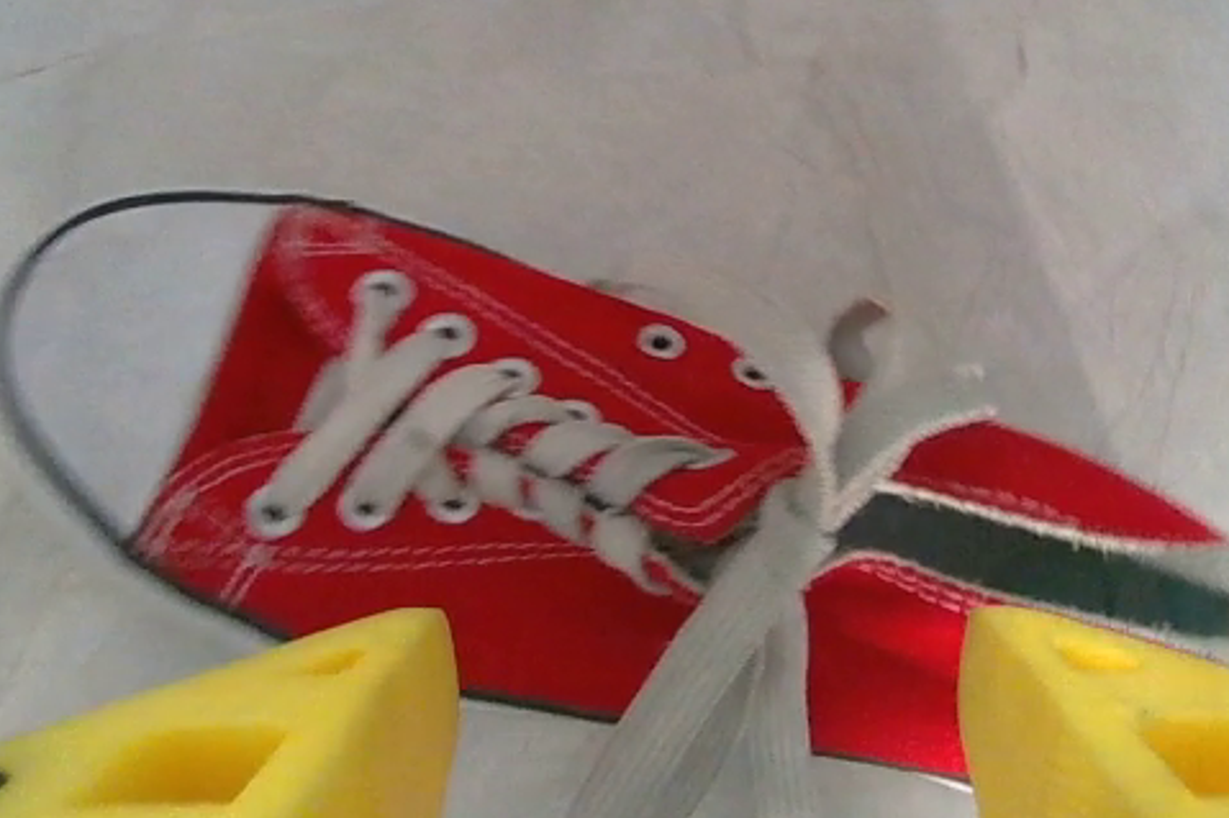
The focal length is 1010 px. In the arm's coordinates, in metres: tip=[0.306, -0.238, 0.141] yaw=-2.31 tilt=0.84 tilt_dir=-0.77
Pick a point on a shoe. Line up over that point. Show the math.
Shoe: at (483, 537)
Spot straight below the gripper: (694, 673)
Gap right in the picture: about -0.039 m
Gap up in the picture: about 0.024 m
Picture right, in the arm's axes = (cos(yaw), sin(yaw)) = (cos(-2.31), sin(-2.31)) = (-0.674, -0.739)
Picture up, in the arm's axes = (-sin(yaw), cos(yaw)) = (0.739, -0.674)
Move = gap right * picture right + gap up * picture up = -0.039 * (-0.674, -0.739) + 0.024 * (0.739, -0.674) = (0.044, 0.013) m
Goal = tip + move = (0.306, -0.238) + (0.044, 0.013) = (0.350, -0.225) m
Distance to move = sqrt(0.044^2 + 0.013^2) = 0.046 m
Lined up already (within 0.02 m)? 0.046 >= 0.02, so no
